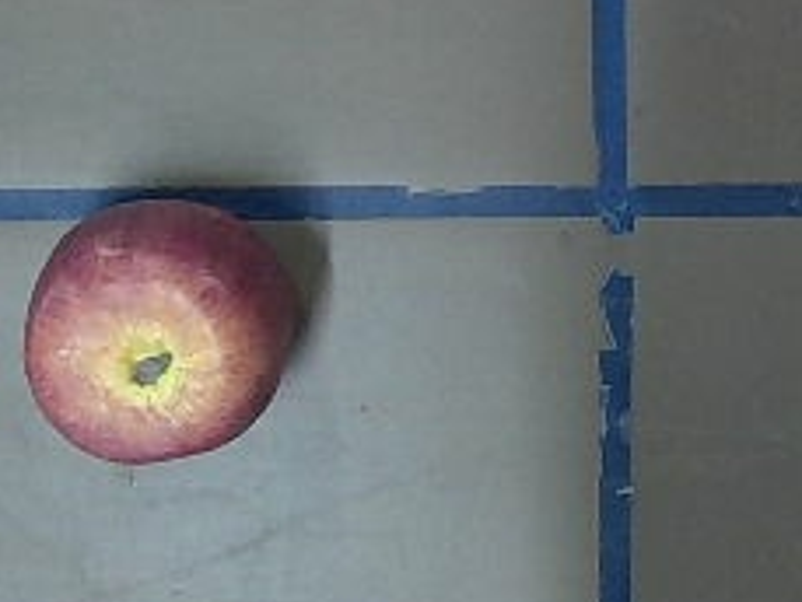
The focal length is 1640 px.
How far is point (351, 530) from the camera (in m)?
0.512
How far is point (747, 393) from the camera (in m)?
0.504
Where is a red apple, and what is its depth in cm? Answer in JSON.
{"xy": [155, 337], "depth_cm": 44.5}
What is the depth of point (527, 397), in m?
0.505
